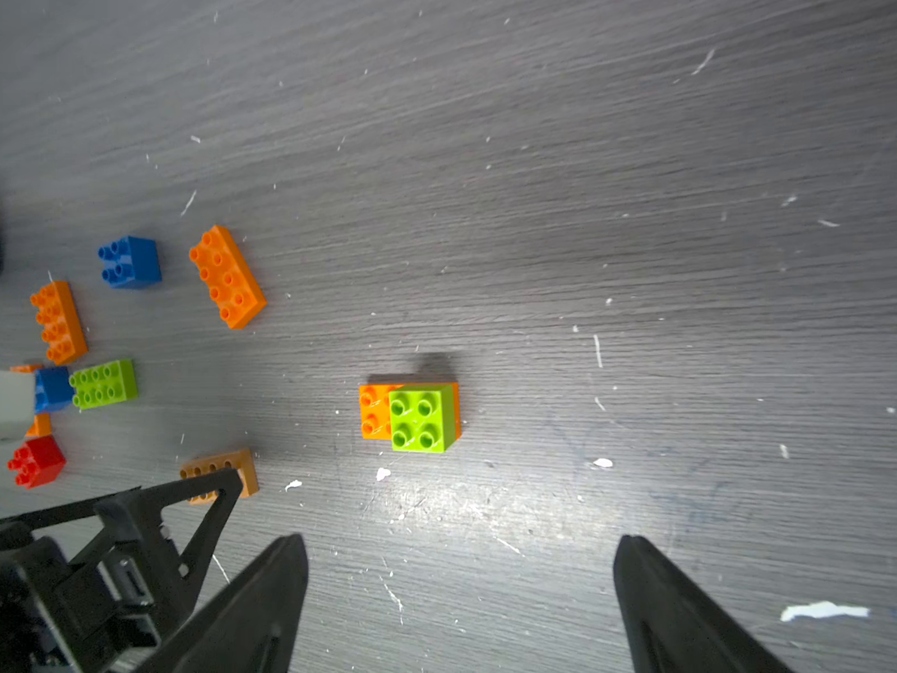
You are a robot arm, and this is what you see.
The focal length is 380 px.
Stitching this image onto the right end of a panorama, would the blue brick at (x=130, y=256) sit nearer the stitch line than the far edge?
Yes
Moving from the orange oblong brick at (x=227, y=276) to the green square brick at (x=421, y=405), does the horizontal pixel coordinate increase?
Yes
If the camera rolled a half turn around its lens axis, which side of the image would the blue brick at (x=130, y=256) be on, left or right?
Right
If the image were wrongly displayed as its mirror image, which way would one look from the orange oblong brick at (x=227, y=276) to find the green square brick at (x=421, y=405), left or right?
Left
